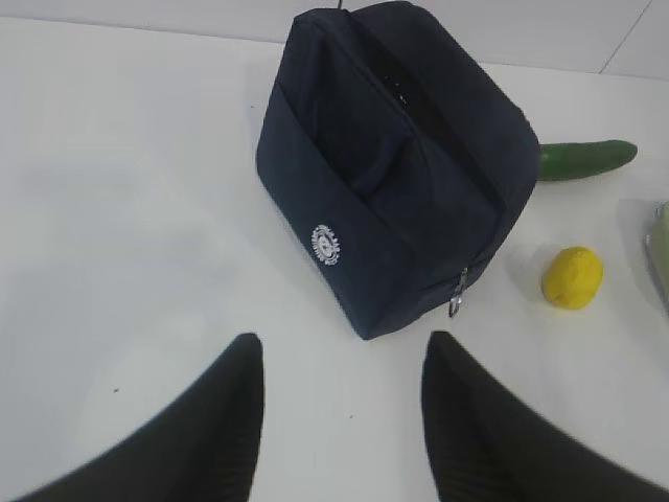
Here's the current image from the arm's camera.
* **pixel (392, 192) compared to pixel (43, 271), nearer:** Pixel (392, 192)
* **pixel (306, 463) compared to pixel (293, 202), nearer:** Pixel (306, 463)
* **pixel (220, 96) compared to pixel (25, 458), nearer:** Pixel (25, 458)
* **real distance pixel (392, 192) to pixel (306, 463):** 0.207m
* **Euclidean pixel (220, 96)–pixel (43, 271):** 0.260m
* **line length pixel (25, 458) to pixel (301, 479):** 0.185m
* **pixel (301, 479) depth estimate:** 0.371m
